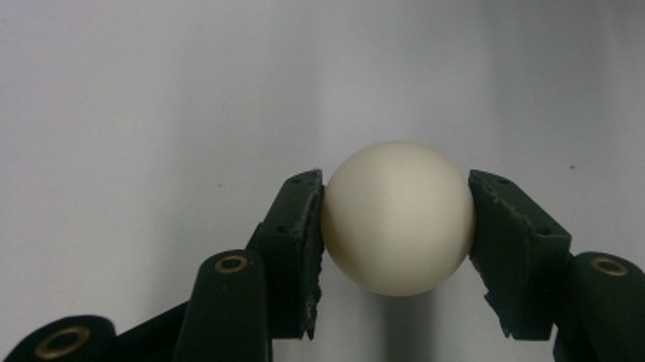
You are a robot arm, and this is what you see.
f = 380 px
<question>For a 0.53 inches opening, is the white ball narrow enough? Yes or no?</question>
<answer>no</answer>
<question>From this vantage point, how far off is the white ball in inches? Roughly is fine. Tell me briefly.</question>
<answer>3 inches or so.</answer>
